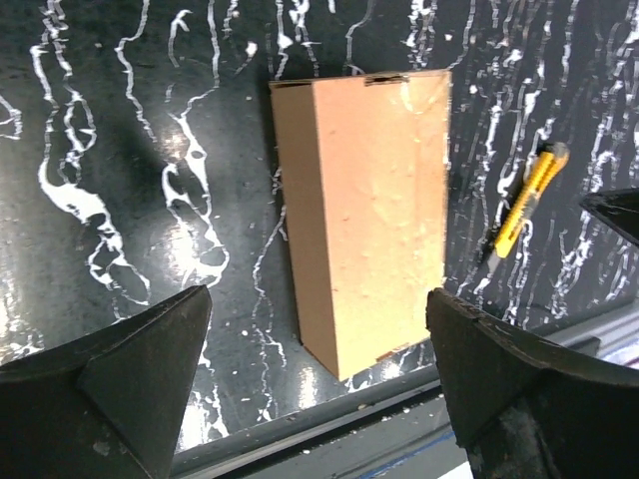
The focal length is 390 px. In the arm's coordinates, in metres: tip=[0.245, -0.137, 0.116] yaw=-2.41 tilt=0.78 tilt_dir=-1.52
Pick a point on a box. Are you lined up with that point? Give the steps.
Box: at (362, 140)
Where the gripper would land, going straight down: (225, 230)
Error right in the image ≈ 0.060 m
Error up in the image ≈ 0.055 m
Image right, in the arm's axes = (cos(yaw), sin(yaw)) = (cos(-2.41), sin(-2.41)) = (-0.744, -0.668)
Image up, in the arm's axes = (-sin(yaw), cos(yaw)) = (0.668, -0.744)
Move = error right * image right + error up * image up = 0.060 * (-0.744, -0.668) + 0.055 * (0.668, -0.744) = (-0.008, -0.081) m
Goal = tip + move = (0.245, -0.137) + (-0.008, -0.081) = (0.237, -0.218) m
Distance to move = sqrt((-0.008)^2 + (-0.081)^2) = 0.081 m
Lined up (within 0.02 m)? 0.081 >= 0.02, so no
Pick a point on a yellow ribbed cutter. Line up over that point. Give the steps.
Yellow ribbed cutter: at (553, 159)
Where the gripper would land, going straight down: (225, 230)
Error right in the image ≈ 0.328 m
Error up in the image ≈ 0.035 m
Image right, in the arm's axes = (cos(yaw), sin(yaw)) = (cos(-2.41), sin(-2.41)) = (-0.744, -0.668)
Image up, in the arm's axes = (-sin(yaw), cos(yaw)) = (0.668, -0.744)
Move = error right * image right + error up * image up = 0.328 * (-0.744, -0.668) + 0.035 * (0.668, -0.744) = (-0.221, -0.245) m
Goal = tip + move = (0.245, -0.137) + (-0.221, -0.245) = (0.024, -0.382) m
Distance to move = sqrt((-0.221)^2 + (-0.245)^2) = 0.330 m
Lined up to begin with (within 0.02 m)? 0.330 >= 0.02, so no
